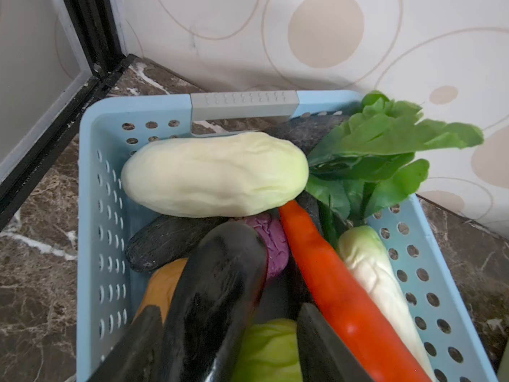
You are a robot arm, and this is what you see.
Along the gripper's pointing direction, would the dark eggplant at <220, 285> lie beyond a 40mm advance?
Nope
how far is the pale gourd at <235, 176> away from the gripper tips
72mm
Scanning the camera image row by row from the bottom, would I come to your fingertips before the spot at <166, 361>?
Nope
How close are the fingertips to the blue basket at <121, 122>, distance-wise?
124mm
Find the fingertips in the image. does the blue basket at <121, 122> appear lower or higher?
Higher
